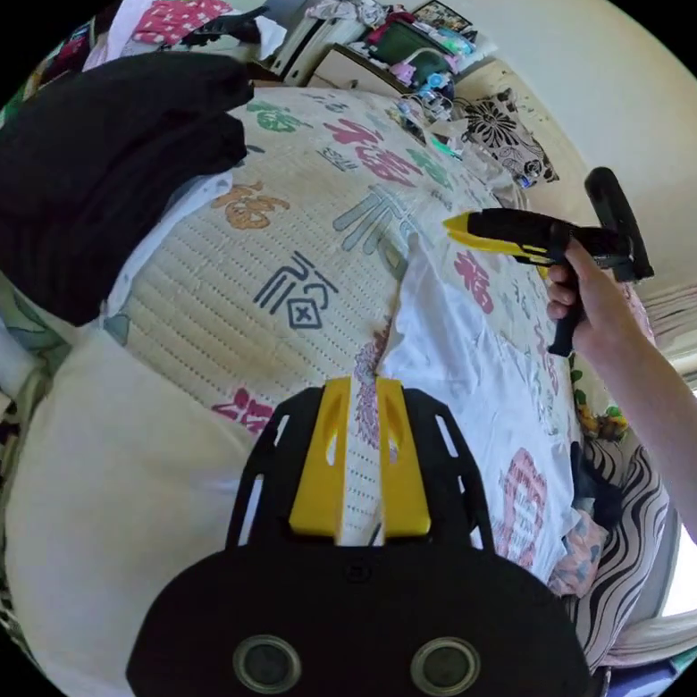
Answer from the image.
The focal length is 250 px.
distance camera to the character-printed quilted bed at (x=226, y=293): 17 centimeters
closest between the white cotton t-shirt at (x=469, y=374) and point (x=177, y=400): point (x=177, y=400)
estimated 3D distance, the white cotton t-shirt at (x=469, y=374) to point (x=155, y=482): 33 centimeters
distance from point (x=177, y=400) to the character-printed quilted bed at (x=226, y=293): 8 centimeters
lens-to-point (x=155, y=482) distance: 11 centimeters
